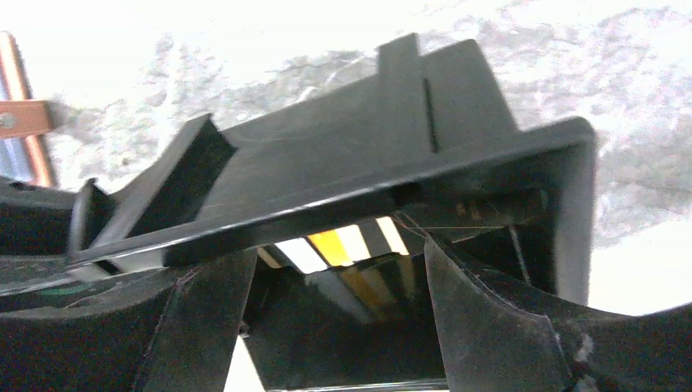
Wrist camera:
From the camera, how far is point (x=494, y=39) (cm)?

16.0 centimetres

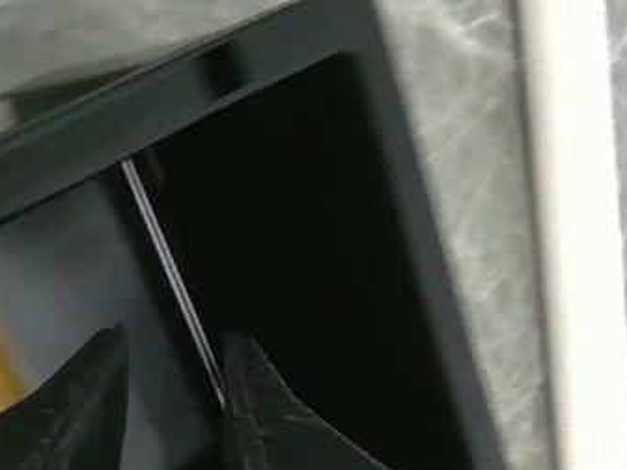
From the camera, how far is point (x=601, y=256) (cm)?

28.8 centimetres

